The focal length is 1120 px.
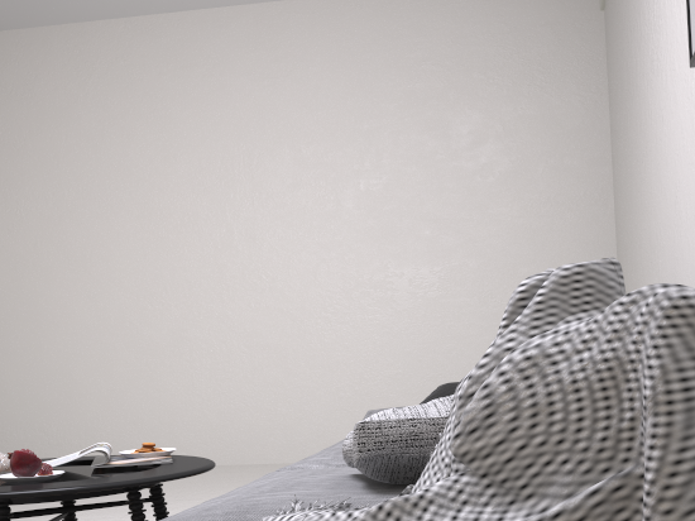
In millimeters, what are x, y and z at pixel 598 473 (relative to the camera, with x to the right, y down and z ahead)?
(292, 248, 1287)

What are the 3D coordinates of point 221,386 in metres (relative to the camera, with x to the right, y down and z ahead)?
(-0.88, 0.88, 7.81)

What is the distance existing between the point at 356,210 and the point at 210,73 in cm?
144

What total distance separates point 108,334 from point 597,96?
3761 millimetres

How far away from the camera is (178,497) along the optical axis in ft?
19.7

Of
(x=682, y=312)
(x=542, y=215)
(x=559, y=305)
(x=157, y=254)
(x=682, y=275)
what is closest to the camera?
(x=682, y=312)

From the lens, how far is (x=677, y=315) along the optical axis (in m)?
1.27

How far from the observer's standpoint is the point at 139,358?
7.94 meters

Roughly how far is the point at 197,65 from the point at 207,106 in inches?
12.1

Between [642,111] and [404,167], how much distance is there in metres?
2.96

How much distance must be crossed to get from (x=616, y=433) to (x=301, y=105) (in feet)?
22.0

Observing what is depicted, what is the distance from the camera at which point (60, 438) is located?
8005 mm

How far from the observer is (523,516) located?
4.27 ft

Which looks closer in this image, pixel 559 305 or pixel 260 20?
pixel 559 305

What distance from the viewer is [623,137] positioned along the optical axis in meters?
6.16

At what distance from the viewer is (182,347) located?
25.9 ft

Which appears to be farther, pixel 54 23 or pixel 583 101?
pixel 54 23

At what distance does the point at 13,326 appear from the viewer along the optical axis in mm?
8139

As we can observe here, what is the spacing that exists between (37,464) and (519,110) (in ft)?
17.6

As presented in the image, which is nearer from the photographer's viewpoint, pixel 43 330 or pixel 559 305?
pixel 559 305

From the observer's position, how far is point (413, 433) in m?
2.04

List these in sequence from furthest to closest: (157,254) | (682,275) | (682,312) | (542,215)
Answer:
(157,254) > (542,215) > (682,275) > (682,312)

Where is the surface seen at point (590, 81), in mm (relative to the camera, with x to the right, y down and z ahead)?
(1609, -1179, 7497)
